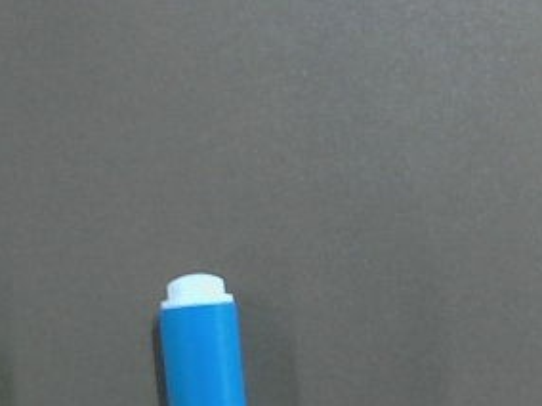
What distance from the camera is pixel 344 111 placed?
0.651 ft

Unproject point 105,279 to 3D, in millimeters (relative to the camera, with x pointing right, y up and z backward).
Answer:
(-36, -17, -189)

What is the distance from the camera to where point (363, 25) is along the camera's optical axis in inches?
7.95

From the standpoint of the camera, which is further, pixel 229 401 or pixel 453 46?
pixel 453 46

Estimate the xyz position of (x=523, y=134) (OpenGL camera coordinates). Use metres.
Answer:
(0.055, 0.015, -0.200)

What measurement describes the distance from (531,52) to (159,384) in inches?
4.31

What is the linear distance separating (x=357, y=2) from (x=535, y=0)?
3.9 centimetres

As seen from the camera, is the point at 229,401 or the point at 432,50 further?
the point at 432,50

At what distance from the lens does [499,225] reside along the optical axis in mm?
197

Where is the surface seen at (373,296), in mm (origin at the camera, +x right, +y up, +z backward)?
(22, -20, -193)

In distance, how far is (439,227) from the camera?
196 millimetres

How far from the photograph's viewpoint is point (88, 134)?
0.194m

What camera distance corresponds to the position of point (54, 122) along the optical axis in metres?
0.194

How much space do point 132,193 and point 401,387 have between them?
7.1cm

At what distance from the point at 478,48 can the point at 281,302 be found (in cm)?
7.1

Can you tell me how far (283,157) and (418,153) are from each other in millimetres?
29

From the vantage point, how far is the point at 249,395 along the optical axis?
0.188 m

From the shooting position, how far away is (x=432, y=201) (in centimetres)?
19.7

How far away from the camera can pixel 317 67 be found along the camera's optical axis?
0.655 ft

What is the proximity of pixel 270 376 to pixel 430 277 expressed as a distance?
0.133ft

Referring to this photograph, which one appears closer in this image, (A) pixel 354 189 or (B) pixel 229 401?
(B) pixel 229 401
